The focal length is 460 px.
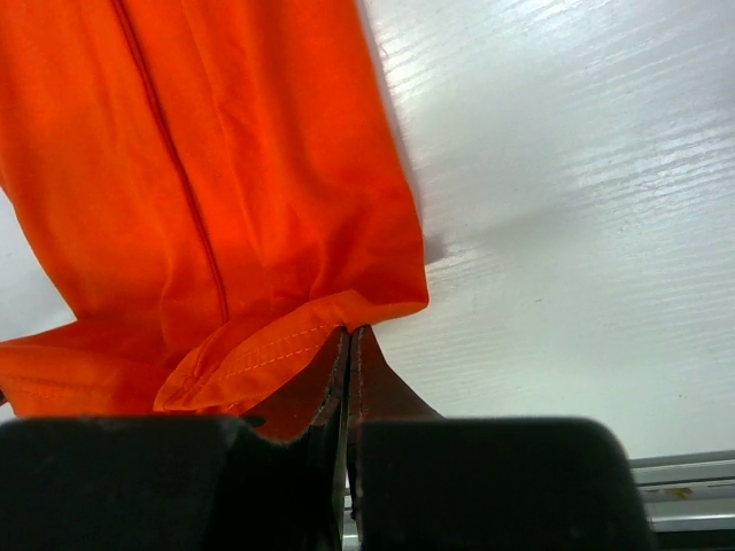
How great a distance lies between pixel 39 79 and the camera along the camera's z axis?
8.35 inches

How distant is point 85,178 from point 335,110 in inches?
5.62

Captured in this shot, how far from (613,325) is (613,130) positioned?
0.263ft

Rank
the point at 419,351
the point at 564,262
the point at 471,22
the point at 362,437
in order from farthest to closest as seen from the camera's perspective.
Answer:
1. the point at 419,351
2. the point at 564,262
3. the point at 471,22
4. the point at 362,437

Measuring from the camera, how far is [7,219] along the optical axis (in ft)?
0.860

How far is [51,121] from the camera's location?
0.724 feet

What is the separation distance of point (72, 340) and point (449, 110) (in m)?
0.232

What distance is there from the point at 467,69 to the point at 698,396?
6.62 inches

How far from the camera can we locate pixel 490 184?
18.0 centimetres

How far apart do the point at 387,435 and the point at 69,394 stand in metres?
0.254

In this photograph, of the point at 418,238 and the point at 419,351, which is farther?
the point at 419,351

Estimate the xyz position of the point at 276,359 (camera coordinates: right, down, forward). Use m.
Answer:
(-0.040, 0.035, 0.194)

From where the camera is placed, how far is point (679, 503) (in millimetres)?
229

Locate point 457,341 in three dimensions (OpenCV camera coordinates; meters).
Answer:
(0.041, 0.030, 0.214)

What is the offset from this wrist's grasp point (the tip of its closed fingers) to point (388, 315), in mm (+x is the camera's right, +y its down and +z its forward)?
(13, -3, 49)

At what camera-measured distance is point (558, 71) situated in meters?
0.158

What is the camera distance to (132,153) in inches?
8.32

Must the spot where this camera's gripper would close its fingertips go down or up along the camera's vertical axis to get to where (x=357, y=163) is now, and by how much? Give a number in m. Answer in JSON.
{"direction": "up", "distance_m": 0.066}

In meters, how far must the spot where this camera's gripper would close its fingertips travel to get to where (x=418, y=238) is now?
0.063

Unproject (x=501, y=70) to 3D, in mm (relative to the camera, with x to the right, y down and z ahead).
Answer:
(47, -75, 163)

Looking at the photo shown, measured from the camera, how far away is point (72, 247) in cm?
25.3

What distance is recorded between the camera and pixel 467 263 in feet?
0.645

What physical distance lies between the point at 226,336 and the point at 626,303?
0.183 metres

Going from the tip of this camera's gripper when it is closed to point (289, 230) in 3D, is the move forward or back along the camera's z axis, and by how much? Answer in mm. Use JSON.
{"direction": "forward", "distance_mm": 54}

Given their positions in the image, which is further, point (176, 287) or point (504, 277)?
point (176, 287)

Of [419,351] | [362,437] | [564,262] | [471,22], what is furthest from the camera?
[419,351]

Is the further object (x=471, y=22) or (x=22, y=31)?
(x=22, y=31)
